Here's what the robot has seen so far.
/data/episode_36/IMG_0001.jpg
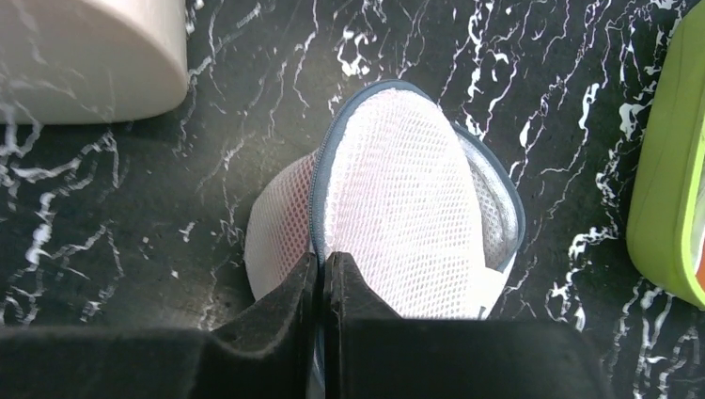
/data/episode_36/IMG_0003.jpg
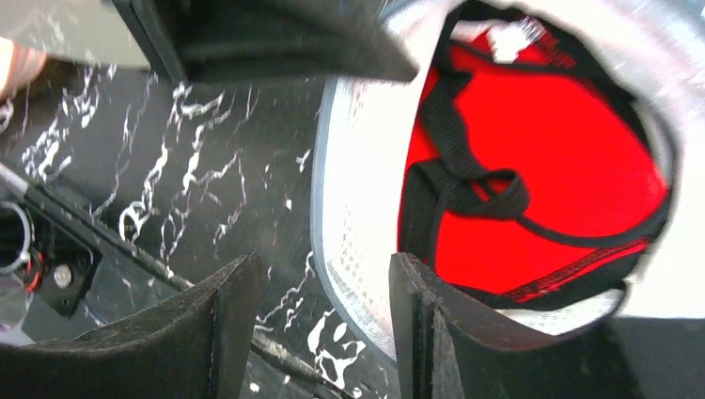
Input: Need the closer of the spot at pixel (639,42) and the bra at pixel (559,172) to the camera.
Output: The spot at pixel (639,42).
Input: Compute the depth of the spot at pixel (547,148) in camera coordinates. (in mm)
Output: 189 mm.
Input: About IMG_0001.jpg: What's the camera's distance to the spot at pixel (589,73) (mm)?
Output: 424 mm.
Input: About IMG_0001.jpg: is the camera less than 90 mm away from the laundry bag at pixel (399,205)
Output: No.
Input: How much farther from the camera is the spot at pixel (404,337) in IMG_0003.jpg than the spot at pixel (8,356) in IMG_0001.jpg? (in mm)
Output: 87 mm.
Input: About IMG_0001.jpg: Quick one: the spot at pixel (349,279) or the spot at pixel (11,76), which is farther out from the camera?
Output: The spot at pixel (11,76).
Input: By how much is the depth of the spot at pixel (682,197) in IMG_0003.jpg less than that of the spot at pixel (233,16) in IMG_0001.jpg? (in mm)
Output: 179 mm.
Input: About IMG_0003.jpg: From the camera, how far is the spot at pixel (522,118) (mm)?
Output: 194 mm.
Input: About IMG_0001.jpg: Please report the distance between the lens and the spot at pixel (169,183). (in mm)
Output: 316 mm.
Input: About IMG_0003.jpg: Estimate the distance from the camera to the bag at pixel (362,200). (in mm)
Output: 169 mm.
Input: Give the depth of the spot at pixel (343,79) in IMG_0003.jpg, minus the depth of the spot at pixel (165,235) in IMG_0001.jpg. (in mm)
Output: -154 mm.
